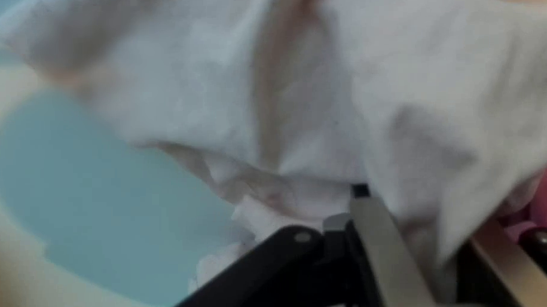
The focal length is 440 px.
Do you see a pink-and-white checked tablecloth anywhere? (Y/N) N
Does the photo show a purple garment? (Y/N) N
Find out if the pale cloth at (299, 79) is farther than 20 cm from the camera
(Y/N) N
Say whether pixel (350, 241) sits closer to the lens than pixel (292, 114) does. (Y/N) Y
